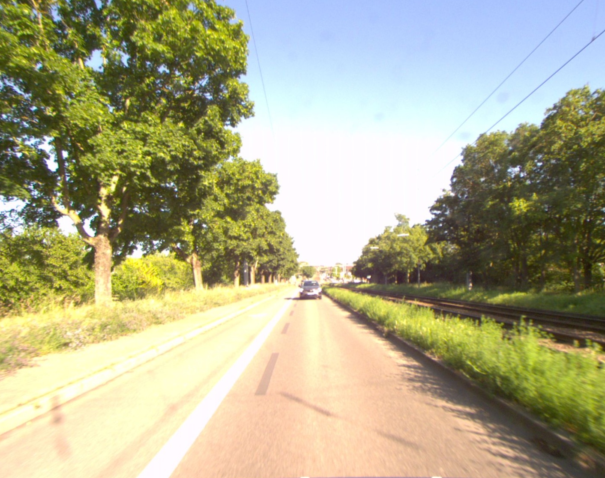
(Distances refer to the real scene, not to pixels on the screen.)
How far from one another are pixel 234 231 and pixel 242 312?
19.2 feet

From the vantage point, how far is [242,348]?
9.57 meters

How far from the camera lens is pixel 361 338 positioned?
423 inches

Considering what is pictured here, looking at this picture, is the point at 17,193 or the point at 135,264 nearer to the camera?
the point at 17,193

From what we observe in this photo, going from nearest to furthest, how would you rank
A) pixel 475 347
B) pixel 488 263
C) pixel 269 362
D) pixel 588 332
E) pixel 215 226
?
pixel 475 347, pixel 269 362, pixel 588 332, pixel 215 226, pixel 488 263

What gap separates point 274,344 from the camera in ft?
32.8

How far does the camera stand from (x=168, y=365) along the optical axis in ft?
26.4

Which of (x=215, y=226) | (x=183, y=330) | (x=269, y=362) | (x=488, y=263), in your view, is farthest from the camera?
(x=488, y=263)

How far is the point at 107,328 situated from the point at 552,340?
1121 cm

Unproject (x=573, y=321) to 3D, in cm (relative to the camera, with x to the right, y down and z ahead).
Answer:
(920, 280, 1292)

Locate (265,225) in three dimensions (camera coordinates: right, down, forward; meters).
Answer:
(-3.24, -1.07, 34.30)

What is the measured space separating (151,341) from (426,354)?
7267 millimetres

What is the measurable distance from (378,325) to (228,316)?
782cm

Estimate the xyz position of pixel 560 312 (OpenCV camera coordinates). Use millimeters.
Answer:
(10113, 2914, 14990)

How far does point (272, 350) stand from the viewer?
9.09 meters

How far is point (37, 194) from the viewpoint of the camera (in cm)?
1327

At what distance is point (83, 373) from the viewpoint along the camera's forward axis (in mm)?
6839

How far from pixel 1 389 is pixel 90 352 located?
3.00 m

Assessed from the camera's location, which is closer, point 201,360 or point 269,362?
point 269,362

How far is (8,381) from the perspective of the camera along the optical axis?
6.22 meters

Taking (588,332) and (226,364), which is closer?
(226,364)

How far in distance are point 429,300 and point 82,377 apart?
2551cm

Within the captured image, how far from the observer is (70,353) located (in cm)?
796
